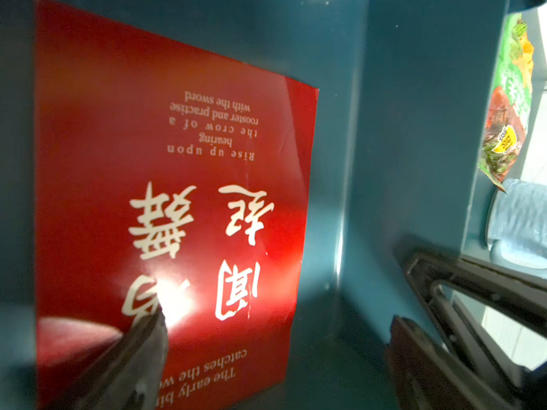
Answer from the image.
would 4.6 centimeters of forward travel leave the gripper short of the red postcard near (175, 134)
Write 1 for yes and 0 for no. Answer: 0
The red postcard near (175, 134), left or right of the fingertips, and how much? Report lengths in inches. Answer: Left by 1.3 inches
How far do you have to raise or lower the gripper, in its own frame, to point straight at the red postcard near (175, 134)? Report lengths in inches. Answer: Up by 2.5 inches
